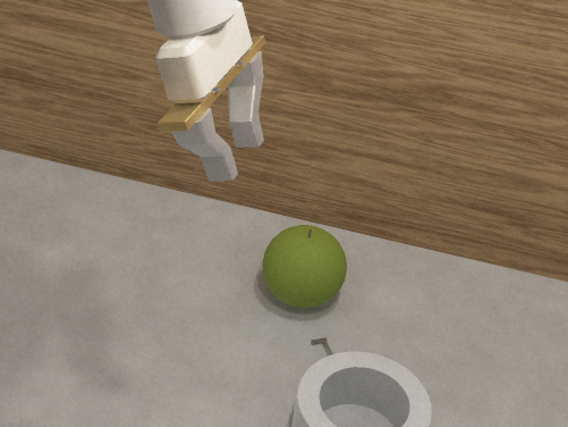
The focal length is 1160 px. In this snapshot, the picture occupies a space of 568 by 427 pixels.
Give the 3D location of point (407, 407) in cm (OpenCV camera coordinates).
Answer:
(10.3, 16.2, 97.3)

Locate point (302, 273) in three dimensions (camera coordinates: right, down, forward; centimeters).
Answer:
(1.7, 5.4, 106.0)

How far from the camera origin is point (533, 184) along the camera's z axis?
1240 millimetres

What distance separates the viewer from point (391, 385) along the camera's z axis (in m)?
0.991

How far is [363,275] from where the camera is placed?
3.784 feet

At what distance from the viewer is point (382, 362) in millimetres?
999

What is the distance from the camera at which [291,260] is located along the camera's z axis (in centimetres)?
106.2

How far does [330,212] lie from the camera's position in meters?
1.326

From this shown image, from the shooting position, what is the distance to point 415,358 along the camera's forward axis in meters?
1.074

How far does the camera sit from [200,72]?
2.047 ft

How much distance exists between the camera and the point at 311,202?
4.340 ft

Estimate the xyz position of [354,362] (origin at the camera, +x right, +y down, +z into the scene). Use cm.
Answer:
(6.0, 12.8, 99.5)
